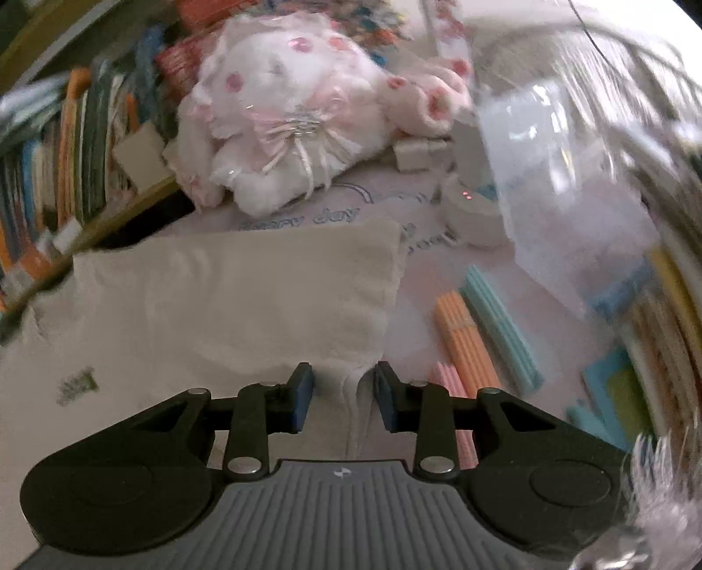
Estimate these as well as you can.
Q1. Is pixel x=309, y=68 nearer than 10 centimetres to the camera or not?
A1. No.

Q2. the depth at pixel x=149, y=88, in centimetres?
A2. 28.7 centimetres.

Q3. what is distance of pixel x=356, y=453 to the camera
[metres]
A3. 0.134 metres.

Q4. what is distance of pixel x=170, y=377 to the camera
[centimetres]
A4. 20.4 centimetres.

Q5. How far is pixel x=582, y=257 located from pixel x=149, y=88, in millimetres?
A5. 454 millimetres.

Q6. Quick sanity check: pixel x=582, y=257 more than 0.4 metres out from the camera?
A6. No.

